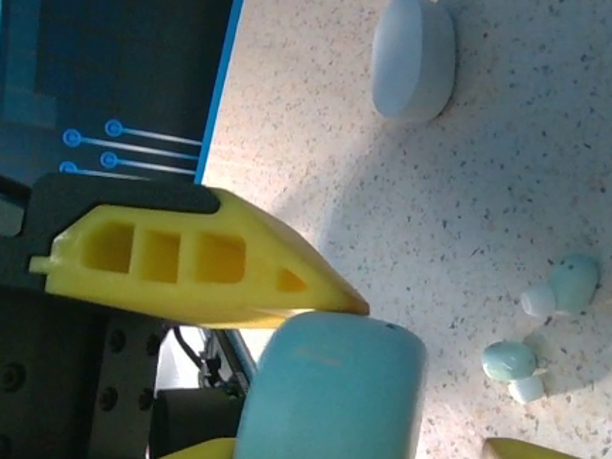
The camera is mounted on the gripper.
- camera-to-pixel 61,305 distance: 5.6 inches
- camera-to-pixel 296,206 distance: 15.8 inches
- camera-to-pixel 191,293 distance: 4.4 inches
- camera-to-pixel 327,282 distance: 4.3 inches
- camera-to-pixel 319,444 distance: 3.2 inches
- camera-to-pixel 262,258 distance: 4.4 inches
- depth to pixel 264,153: 18.3 inches
